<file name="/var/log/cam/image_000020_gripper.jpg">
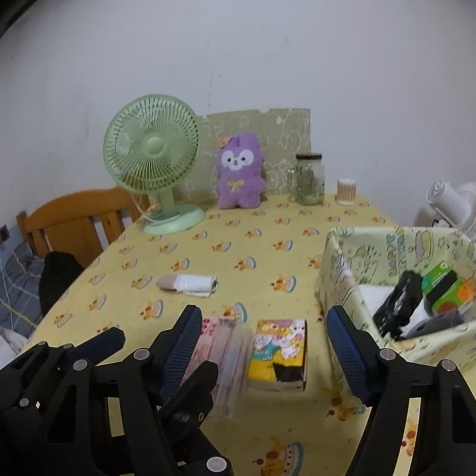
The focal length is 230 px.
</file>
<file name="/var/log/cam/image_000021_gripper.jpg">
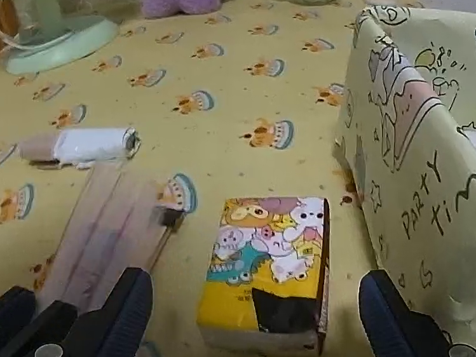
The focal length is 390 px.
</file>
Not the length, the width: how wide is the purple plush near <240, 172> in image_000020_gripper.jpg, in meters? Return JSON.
{"answer_m": 0.124}
